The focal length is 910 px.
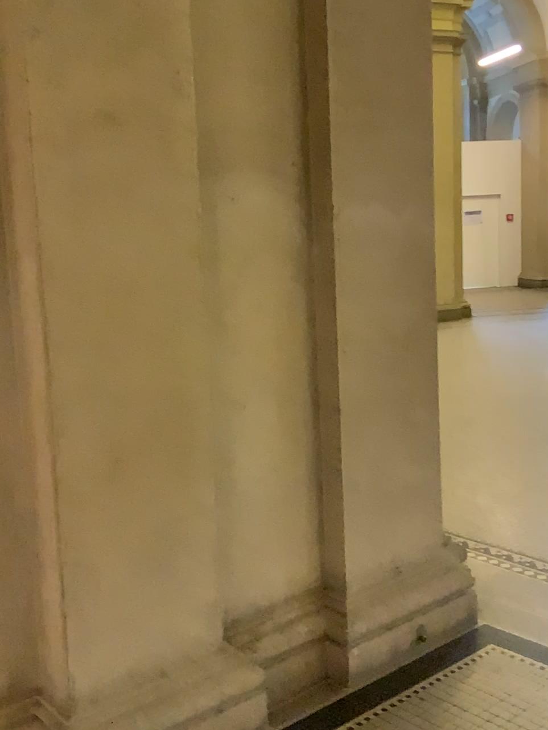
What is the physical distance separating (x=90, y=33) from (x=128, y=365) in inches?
35.6

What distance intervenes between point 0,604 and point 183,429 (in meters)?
0.71

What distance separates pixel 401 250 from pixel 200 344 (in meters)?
0.89

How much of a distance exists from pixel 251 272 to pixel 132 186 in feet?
1.93

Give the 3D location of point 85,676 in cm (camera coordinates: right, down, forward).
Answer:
(-52, 86, 254)

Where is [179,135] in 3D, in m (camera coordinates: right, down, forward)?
(-0.27, -0.66, 2.59)

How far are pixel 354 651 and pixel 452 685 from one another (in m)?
0.35

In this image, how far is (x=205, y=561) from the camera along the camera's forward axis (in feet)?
9.49

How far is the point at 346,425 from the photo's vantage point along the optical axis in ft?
10.3

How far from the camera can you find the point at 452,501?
4960 millimetres

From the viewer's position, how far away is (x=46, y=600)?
2.57 m

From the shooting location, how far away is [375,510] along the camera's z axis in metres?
3.32

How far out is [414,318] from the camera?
10.9 feet

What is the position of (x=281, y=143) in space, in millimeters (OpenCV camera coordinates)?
(26, -736, 2988)

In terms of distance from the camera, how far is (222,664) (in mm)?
2840

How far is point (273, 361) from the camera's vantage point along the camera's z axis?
10.0ft

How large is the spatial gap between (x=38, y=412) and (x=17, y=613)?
0.61 metres

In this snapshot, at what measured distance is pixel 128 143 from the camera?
2.47 metres
